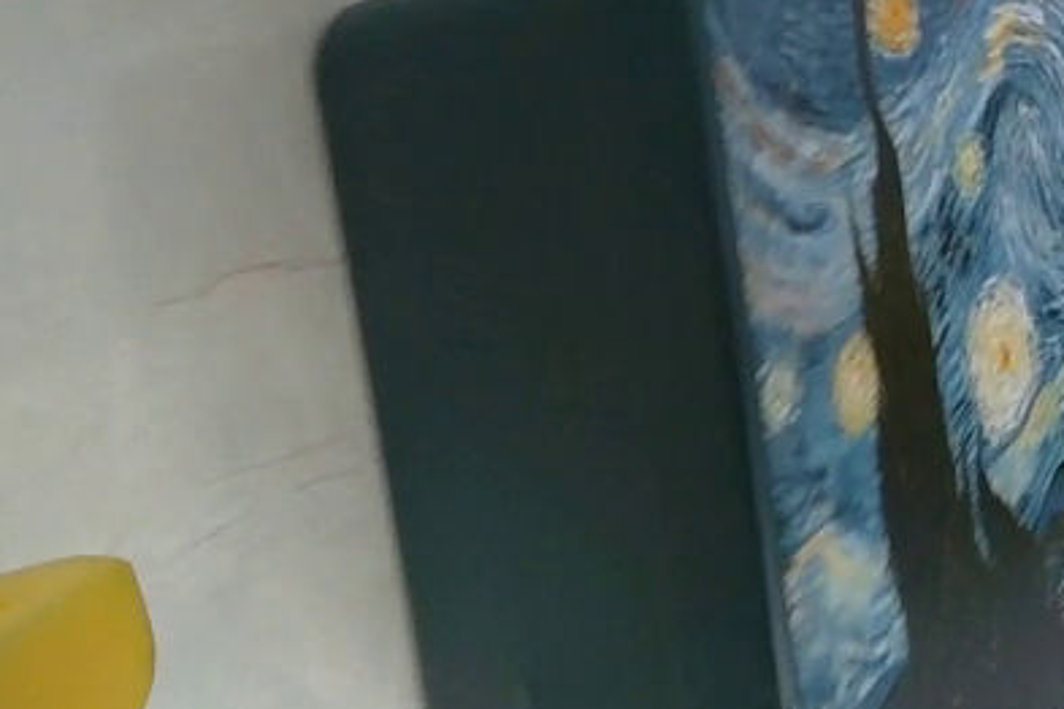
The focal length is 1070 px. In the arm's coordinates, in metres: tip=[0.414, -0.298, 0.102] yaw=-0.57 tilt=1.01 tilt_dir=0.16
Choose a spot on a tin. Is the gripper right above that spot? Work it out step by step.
Tin: pixel (618, 372)
Where the gripper would land: (216, 527)
Offset right in the image ≈ 0.016 m
Offset up in the image ≈ 0.021 m
Image right, in the arm's axes = (cos(yaw), sin(yaw)) = (cos(-0.57), sin(-0.57)) = (0.842, -0.540)
Image up, in the arm's axes = (-sin(yaw), cos(yaw)) = (0.540, 0.842)
Move = offset right · image right + offset up · image up = 0.016 · (0.842, -0.540) + 0.021 · (0.540, 0.842) = (0.025, 0.009) m
New position = tip + move = (0.414, -0.298) + (0.025, 0.009) = (0.439, -0.289) m
Distance to move = √(0.025² + 0.009²) = 0.027 m
Lined up (within 0.02 m)? 0.027 ≥ 0.02, so no
